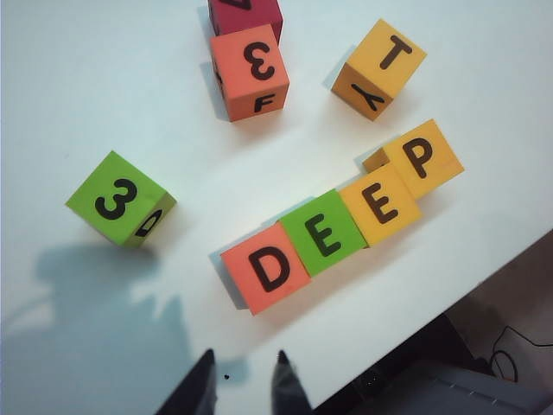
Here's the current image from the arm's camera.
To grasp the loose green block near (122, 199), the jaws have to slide left.
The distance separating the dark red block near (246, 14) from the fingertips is 29.0cm.
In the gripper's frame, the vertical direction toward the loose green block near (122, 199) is down.
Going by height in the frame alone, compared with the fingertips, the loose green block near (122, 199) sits higher.
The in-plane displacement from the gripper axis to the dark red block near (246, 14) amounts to 2.3cm to the left and 6.3cm up.
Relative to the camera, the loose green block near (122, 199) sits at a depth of 28.0cm.
